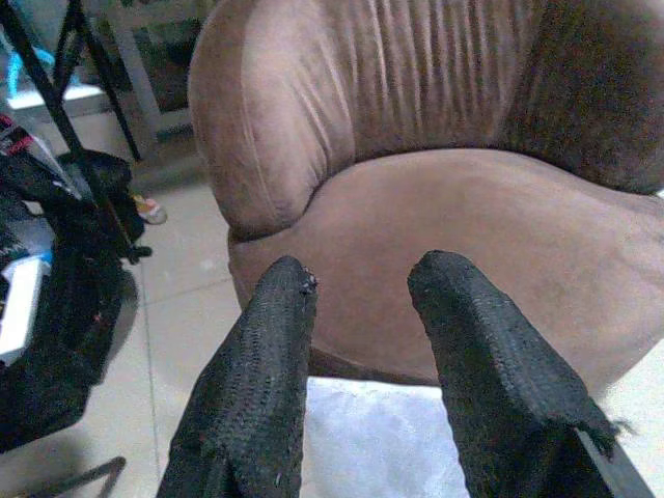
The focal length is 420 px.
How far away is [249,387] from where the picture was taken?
0.199 feet

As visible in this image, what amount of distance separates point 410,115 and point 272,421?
33.39 inches

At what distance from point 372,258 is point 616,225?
40.5cm

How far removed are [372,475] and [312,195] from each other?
0.477 metres

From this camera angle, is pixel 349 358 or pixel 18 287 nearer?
pixel 349 358

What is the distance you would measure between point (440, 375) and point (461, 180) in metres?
0.735

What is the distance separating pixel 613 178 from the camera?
776 millimetres

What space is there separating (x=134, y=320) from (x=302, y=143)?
68.8cm

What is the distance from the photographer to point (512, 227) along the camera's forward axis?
0.663 meters

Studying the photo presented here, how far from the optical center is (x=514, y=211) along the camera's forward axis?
69.6cm

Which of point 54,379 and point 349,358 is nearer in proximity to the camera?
point 349,358

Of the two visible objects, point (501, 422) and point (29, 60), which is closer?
point (501, 422)

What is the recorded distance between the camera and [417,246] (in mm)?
642

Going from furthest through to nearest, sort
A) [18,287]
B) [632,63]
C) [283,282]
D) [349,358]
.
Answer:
[18,287] → [632,63] → [349,358] → [283,282]

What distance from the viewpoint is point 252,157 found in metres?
0.619

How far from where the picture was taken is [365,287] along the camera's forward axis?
60.4cm

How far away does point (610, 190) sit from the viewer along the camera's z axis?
0.784 meters

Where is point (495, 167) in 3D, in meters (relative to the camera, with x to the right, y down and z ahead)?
(0.308, -0.161, 0.819)

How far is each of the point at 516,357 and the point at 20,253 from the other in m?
1.271

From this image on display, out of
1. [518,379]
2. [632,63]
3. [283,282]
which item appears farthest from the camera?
[632,63]

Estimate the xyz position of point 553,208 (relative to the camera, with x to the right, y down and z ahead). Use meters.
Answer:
(0.364, -0.071, 0.708)

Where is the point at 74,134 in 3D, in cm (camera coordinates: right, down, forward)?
(-58.3, -25.8, 93.4)

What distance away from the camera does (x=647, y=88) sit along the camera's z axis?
68.5 cm
